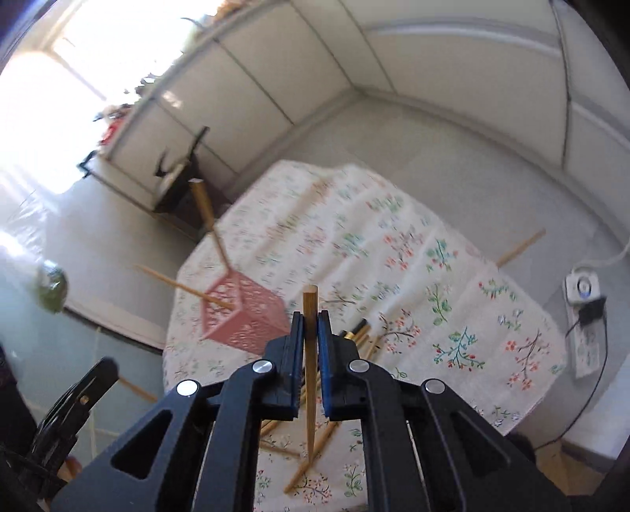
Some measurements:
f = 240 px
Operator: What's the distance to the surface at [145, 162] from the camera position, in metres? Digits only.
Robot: 0.960
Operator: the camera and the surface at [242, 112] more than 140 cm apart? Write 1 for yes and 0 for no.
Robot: 0
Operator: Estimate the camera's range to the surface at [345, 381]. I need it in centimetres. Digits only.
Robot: 7.5
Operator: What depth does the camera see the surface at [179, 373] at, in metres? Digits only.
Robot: 0.424
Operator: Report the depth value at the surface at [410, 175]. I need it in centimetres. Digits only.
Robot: 67.8
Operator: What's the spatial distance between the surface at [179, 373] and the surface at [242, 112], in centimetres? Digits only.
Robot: 113.2
